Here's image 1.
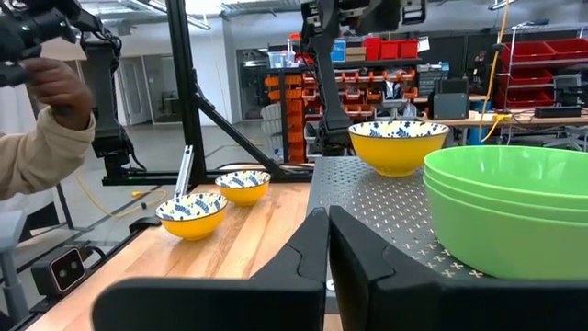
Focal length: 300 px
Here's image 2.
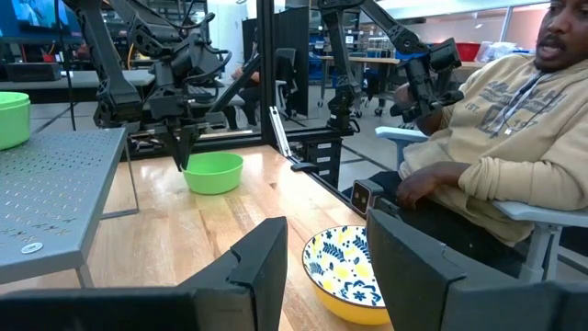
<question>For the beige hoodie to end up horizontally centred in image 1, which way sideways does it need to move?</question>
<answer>Right</answer>
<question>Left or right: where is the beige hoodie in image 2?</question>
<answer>Right</answer>
